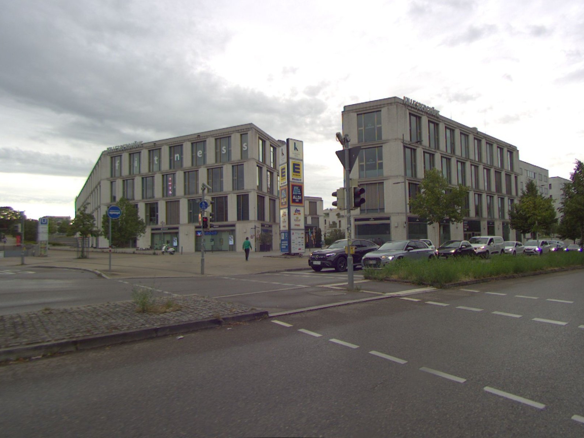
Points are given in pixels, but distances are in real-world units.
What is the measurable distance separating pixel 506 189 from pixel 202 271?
6029 centimetres

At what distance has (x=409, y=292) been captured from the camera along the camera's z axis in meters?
8.82

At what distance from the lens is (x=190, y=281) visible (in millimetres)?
11378

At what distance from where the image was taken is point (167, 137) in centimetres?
5380

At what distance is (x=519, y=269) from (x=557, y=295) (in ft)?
22.3

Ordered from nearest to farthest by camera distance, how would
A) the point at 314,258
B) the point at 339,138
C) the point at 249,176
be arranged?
1. the point at 339,138
2. the point at 314,258
3. the point at 249,176

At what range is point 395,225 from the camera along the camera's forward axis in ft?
130

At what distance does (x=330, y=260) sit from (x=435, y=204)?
18259 millimetres

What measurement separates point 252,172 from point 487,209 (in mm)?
36949

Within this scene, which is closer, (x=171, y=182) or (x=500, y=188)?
(x=171, y=182)

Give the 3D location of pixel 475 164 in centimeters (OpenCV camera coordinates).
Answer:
(2702, -781, 5355)

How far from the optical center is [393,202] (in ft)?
130

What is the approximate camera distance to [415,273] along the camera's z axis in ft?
37.5

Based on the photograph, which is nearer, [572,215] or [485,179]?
[572,215]

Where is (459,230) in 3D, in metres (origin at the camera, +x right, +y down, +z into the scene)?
(22.28, 1.43, 48.33)

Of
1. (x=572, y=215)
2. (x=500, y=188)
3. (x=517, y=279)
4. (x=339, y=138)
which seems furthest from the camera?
(x=500, y=188)

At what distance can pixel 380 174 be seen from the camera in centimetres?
4037

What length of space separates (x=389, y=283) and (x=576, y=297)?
14.1 ft

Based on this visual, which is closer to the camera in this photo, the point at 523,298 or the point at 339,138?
the point at 523,298

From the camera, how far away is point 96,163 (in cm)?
6506

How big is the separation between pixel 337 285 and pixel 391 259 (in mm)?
4629

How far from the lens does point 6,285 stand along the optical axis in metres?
10.6

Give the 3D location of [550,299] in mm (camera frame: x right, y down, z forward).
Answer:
(5854, 1744, 8221)
